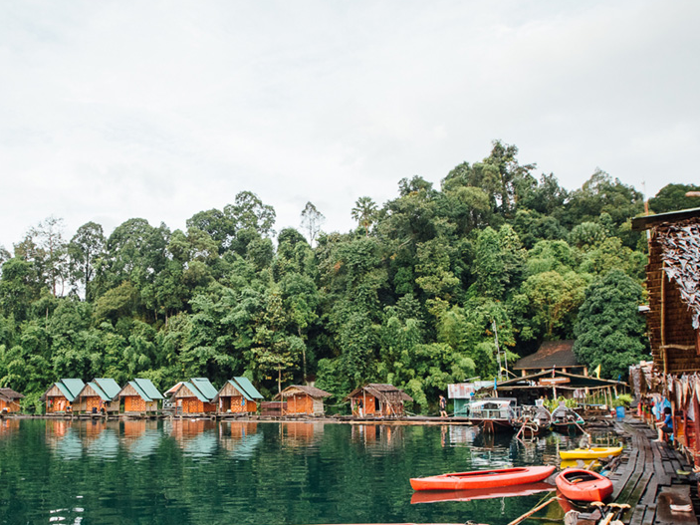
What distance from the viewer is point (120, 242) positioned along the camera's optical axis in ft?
235

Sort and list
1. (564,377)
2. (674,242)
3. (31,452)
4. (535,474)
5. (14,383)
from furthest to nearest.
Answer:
(14,383) → (564,377) → (31,452) → (535,474) → (674,242)

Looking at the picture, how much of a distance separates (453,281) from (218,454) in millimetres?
29970

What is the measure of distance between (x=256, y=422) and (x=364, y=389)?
362 inches

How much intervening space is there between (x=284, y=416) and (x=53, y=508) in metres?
32.5

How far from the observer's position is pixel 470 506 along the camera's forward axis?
15502 millimetres

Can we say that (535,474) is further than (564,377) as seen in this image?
No

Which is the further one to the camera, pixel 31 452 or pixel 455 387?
pixel 455 387

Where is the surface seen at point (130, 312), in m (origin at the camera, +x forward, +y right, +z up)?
(64.63, -24.19, -5.50)

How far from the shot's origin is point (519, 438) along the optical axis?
1211 inches

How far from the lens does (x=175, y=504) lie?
50.4 ft

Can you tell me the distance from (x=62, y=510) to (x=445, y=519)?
958cm

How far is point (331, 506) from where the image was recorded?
15.3 metres

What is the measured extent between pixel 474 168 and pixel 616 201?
1430 cm

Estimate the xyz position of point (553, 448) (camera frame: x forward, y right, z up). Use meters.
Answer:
(27.52, 8.93, -8.30)

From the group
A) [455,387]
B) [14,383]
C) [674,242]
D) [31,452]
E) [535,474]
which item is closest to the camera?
[674,242]

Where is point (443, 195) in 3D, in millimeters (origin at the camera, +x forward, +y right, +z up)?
(59018, 8712, 6261)

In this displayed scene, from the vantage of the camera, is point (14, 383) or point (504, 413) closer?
point (504, 413)

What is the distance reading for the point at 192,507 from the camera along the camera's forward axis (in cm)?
1500

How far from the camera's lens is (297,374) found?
5612 centimetres

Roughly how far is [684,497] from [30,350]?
5741cm

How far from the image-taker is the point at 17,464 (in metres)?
22.5

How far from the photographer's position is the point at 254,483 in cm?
1855
